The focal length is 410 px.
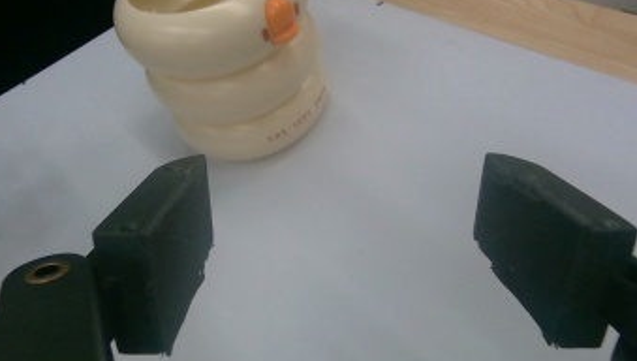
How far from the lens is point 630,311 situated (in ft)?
0.22

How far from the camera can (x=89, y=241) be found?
0.792 ft

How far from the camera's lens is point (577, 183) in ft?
0.69

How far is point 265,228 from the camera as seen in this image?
0.746ft

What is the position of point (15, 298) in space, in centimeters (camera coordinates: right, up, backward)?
(-4.5, -1.8, -6.0)

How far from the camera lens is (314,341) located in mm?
187

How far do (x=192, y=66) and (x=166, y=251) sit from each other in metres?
0.14

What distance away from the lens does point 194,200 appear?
88 millimetres

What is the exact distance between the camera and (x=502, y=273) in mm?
91

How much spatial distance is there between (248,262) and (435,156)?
0.396 feet

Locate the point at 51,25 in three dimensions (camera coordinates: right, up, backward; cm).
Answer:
(-58.9, 34.2, -89.3)

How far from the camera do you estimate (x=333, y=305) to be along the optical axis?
0.20 metres

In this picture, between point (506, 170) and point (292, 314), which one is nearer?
point (506, 170)

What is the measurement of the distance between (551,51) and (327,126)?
0.18 metres

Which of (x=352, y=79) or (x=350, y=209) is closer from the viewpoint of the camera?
(x=350, y=209)

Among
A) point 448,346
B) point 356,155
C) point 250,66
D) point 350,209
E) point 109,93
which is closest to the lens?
point 448,346

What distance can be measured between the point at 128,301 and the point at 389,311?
14.3 centimetres

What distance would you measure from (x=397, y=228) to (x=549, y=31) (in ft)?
0.72

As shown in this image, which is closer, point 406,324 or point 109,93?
point 406,324

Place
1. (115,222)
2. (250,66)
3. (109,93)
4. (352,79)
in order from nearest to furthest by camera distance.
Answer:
(115,222) → (250,66) → (352,79) → (109,93)

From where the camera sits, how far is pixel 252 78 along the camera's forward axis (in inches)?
8.08

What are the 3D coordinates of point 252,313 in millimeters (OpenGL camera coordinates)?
(-32, -65, -199)

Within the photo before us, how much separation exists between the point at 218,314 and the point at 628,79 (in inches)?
11.74
